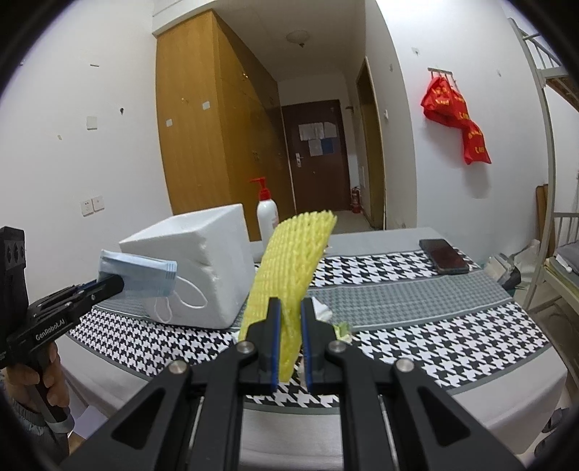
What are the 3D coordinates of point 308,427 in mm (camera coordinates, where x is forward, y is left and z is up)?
(156, -17, -169)

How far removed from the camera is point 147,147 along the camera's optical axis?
128.3cm

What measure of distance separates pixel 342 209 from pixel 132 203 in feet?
11.039

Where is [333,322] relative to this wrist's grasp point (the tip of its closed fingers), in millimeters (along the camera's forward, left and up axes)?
(168, -60, -70)

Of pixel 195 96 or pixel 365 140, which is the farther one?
pixel 365 140

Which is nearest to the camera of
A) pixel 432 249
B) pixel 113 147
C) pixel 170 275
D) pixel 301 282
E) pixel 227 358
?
pixel 227 358

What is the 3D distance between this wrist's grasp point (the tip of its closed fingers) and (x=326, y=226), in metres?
0.054

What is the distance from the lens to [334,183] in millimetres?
3723

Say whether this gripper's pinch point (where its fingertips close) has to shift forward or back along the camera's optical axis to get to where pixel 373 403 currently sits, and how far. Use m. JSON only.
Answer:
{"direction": "back", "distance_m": 0.083}

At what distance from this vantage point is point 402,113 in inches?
44.65

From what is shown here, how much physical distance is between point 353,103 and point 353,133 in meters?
0.627

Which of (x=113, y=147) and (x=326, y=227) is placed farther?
(x=113, y=147)

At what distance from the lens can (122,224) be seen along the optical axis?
1113 millimetres

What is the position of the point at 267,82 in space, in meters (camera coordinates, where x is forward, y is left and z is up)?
(2.561, 0.326, 2.380)

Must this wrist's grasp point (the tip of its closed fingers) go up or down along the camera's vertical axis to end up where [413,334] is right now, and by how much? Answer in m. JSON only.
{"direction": "down", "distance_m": 0.077}

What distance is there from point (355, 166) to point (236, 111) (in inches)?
99.90

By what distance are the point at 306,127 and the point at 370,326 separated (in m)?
3.817

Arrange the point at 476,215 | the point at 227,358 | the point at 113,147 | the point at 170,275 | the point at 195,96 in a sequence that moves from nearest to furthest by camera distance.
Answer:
1. the point at 227,358
2. the point at 170,275
3. the point at 113,147
4. the point at 476,215
5. the point at 195,96

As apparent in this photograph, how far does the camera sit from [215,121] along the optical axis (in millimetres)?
1312

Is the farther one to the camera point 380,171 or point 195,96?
point 380,171

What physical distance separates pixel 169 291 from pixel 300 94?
4.038 m

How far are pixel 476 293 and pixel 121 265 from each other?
1.600ft

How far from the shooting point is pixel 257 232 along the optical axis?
198.6 centimetres

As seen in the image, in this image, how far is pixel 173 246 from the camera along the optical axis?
266mm

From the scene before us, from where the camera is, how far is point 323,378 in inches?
2.51

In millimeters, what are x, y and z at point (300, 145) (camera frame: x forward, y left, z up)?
(3554, -187, 1755)

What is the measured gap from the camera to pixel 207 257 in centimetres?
27.2
